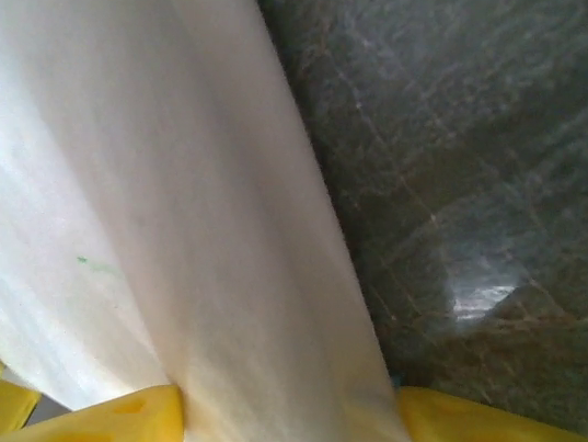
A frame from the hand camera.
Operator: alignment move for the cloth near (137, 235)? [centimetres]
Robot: Go 3.2 centimeters to the left and 3.5 centimeters up.
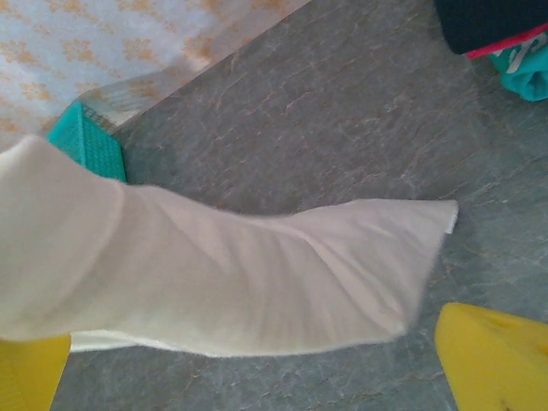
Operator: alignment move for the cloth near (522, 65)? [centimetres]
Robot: Go 20.0 centimeters to the right and 3.2 centimeters up.
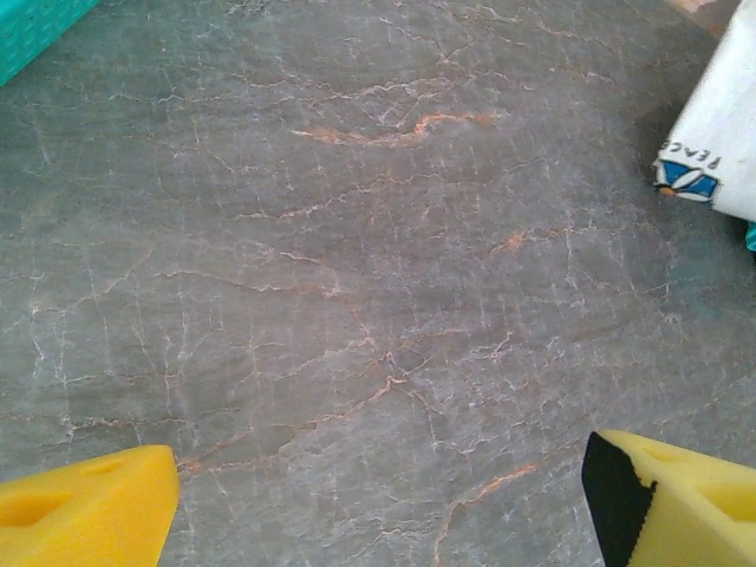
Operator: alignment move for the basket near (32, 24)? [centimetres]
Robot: Go 14.8 centimeters to the left and 8.6 centimeters up.
